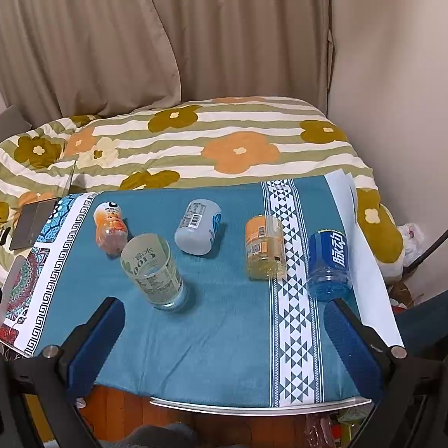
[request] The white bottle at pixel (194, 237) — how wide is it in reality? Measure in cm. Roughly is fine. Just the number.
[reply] 6
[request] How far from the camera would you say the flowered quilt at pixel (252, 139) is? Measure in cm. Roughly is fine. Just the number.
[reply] 92
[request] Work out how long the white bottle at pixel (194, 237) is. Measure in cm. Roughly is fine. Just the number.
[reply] 9
